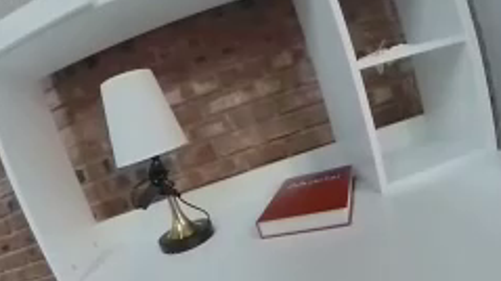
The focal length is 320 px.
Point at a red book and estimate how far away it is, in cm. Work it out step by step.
Position in the image: (307, 202)
Edges: (265, 208), (352, 195)
Apparent span = √((352 − 265)² + (208 − 195)²) = 88 px
Physical span ≈ 17.5 cm
Depth = focal length × physical span ÷ apparent span = 320 × 17.5 ÷ 88 = 63.6 cm
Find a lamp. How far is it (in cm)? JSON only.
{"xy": [145, 149], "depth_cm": 59.2}
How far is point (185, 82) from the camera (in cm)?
84.3
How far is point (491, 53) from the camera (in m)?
0.830
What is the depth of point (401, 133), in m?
0.800
